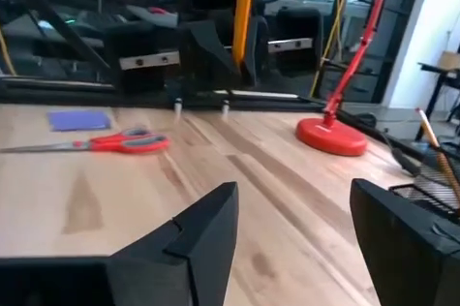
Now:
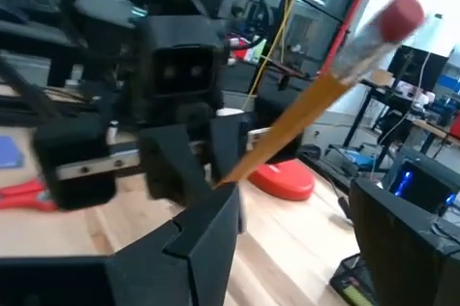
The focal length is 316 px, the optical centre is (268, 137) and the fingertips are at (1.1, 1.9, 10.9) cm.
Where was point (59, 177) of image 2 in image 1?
[123, 67]
